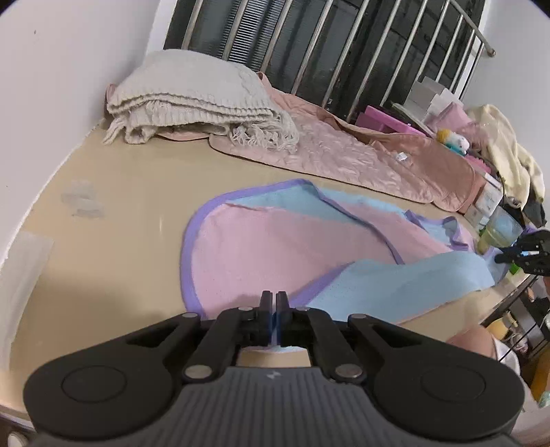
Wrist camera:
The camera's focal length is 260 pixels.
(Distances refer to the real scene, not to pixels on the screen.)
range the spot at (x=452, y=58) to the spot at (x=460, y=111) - 49.7 centimetres
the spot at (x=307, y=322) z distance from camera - 9.3 centimetres
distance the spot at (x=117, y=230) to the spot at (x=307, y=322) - 17.8 centimetres
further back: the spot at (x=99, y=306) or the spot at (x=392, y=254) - the spot at (x=392, y=254)
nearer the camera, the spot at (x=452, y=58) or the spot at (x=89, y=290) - the spot at (x=89, y=290)
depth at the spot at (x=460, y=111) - 67.0 centimetres
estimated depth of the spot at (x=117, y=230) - 18.9 centimetres
